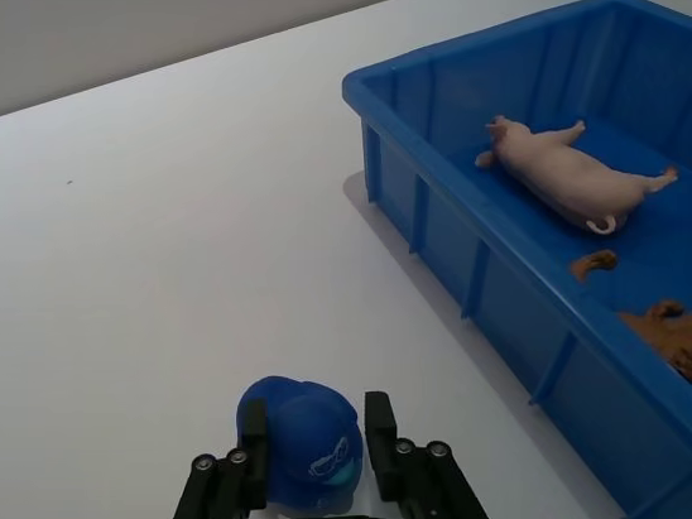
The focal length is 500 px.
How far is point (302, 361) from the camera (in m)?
0.217
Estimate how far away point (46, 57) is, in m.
0.399
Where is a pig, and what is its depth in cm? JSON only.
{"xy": [595, 197], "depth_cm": 22.2}
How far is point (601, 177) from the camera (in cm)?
22.3
